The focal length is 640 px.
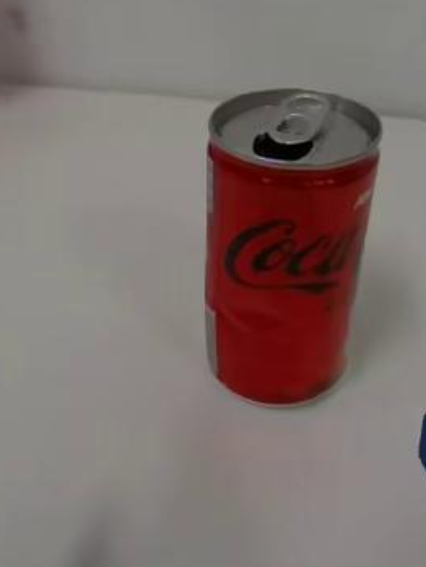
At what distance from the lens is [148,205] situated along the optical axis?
0.343 m

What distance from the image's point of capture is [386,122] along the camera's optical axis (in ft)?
1.408

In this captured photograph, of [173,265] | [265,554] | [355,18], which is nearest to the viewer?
[265,554]

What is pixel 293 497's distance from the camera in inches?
8.14

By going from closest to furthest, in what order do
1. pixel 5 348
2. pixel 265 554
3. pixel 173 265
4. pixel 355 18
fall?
pixel 265 554 → pixel 5 348 → pixel 173 265 → pixel 355 18

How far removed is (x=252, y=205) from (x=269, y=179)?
1.0 centimetres

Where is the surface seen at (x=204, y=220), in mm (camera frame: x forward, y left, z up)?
(333, 5, 33)

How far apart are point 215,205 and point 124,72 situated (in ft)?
0.993

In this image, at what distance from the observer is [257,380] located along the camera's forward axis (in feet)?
0.751

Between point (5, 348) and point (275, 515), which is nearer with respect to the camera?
point (275, 515)

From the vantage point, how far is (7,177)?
366 mm

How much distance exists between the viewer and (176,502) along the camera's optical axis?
0.671 ft

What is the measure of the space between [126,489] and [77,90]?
0.346 m

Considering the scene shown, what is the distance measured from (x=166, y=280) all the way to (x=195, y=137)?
0.148m

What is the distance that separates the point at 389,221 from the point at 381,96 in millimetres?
140

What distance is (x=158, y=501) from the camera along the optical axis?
20.4cm

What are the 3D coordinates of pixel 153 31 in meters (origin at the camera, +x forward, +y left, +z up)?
(0.440, 0.042, 0.177)

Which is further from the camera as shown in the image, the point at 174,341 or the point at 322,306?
the point at 174,341

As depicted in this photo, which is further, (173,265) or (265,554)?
(173,265)

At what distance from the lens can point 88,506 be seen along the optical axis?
203 millimetres

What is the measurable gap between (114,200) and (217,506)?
0.192 m

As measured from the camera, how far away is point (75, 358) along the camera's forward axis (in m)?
0.253

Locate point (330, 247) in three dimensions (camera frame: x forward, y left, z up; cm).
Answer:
(19.4, -3.5, 1.1)
